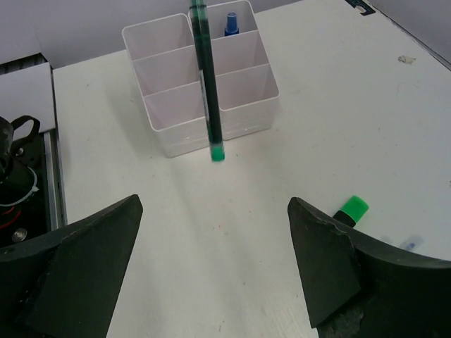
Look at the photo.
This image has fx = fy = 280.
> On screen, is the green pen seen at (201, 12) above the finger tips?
yes
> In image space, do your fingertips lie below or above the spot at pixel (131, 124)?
below
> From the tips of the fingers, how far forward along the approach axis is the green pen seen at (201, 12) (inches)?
3.5 in
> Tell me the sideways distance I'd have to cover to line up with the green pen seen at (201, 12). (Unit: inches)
0.3 in left
